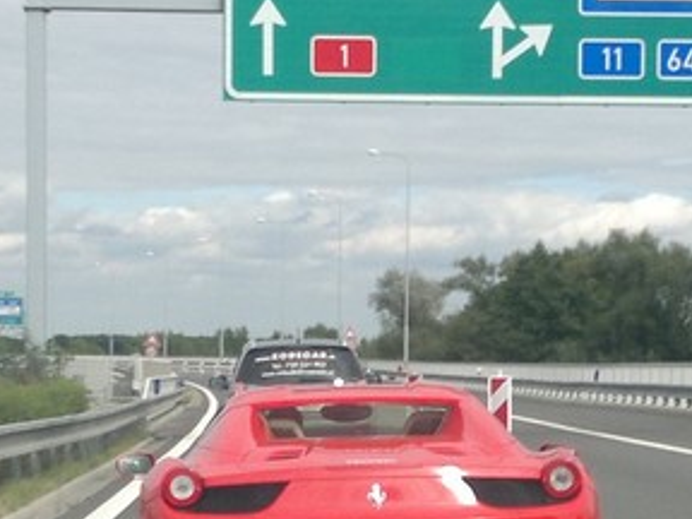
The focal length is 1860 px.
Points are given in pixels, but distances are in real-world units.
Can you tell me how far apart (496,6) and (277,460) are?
1514 cm

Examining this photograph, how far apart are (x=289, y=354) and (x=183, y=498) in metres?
14.6

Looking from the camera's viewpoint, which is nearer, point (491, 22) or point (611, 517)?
point (611, 517)

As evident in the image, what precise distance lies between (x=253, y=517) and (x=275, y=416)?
183cm

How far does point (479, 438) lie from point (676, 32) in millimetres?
14967

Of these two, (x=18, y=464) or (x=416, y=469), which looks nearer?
(x=416, y=469)

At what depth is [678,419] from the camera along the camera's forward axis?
37870 millimetres

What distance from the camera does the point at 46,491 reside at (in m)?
17.8

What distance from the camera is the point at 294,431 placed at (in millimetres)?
9105

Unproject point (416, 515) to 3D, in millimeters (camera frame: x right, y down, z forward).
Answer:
(282, 1021, 7409)

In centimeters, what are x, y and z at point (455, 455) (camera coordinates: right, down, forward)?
(46, 83, 788)

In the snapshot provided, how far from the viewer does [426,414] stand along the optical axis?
29.9 feet

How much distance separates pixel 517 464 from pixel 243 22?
15151 mm

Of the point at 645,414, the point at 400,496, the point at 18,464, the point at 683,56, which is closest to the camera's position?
the point at 400,496

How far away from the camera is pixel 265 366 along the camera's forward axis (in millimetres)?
21951

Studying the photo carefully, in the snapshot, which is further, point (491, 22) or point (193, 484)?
point (491, 22)

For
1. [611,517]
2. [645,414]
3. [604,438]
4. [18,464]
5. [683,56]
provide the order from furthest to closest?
[645,414] → [604,438] → [683,56] → [18,464] → [611,517]

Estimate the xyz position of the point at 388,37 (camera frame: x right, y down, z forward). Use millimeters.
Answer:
(499, -2647, 22187)

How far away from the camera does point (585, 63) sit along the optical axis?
22.4 m

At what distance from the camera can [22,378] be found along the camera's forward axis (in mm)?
25969

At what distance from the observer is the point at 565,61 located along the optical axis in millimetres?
22428

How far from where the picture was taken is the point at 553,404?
168ft

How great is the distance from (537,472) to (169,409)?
38394mm
